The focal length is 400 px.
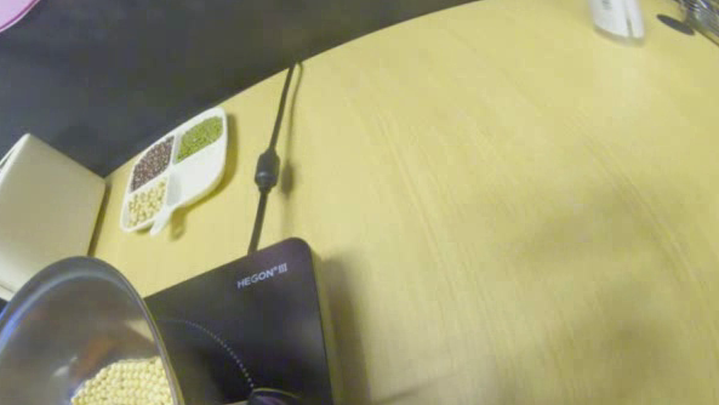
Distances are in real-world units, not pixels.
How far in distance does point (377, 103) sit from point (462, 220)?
0.519 ft

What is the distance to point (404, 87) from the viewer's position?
34.5cm

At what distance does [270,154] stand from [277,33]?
8.60 inches

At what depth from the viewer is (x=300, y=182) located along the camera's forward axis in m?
0.321

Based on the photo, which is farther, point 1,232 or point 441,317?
point 1,232

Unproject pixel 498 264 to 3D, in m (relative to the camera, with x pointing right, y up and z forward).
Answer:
(0.082, -0.036, 0.215)

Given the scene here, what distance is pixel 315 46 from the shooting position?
440mm

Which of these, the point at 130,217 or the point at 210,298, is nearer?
the point at 210,298

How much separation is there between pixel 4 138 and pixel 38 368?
0.467 metres

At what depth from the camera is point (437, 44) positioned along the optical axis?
37.1 cm

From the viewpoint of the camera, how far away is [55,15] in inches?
12.36

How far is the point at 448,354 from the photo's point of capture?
7.61 inches

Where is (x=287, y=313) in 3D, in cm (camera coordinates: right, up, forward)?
(-3.5, -6.3, 18.7)

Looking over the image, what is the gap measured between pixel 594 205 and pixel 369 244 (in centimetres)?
15.3

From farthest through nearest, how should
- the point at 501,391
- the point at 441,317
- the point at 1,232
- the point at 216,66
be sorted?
the point at 216,66 → the point at 1,232 → the point at 441,317 → the point at 501,391

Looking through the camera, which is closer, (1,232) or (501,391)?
(501,391)

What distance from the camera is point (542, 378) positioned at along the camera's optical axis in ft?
0.543

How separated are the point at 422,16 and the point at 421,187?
29.0 centimetres

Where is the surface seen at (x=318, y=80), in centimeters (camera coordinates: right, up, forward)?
(-3.7, 15.2, 40.9)

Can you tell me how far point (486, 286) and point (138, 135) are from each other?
0.495m

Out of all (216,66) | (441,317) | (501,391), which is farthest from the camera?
(216,66)

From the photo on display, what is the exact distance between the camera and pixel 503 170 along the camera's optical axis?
0.253m

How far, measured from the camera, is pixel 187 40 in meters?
0.407
